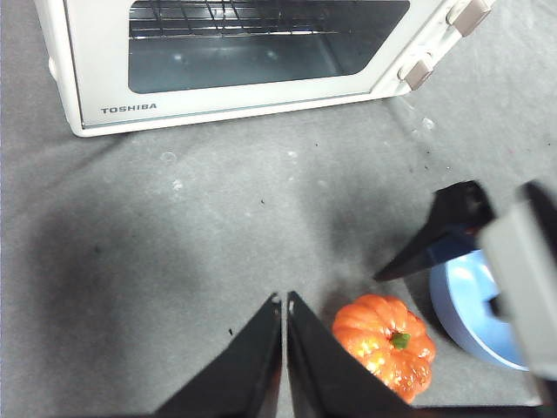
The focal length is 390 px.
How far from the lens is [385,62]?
40.2cm

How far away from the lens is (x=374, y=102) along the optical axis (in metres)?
0.493

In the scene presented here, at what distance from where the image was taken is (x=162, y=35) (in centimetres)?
38.8

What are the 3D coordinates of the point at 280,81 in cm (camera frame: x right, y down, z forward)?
(-0.4, -11.6, 35.9)

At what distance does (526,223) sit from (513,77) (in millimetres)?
548

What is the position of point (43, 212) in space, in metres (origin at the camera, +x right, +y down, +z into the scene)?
(-0.186, 0.002, 0.306)

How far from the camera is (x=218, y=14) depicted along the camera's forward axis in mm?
417

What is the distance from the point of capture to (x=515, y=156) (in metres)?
0.542

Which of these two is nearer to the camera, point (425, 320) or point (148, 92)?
point (148, 92)

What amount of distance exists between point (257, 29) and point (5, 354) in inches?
14.77

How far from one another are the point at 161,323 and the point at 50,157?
0.541 ft

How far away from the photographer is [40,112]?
1.119ft

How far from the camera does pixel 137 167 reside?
13.71 inches

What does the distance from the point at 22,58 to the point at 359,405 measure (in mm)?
420

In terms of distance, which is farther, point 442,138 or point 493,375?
point 442,138

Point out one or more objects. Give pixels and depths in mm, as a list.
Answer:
- steamer (218, 103): 352 mm
- pumpkin (385, 341): 290 mm

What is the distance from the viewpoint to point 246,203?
0.369 meters

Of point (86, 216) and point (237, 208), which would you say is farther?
point (237, 208)
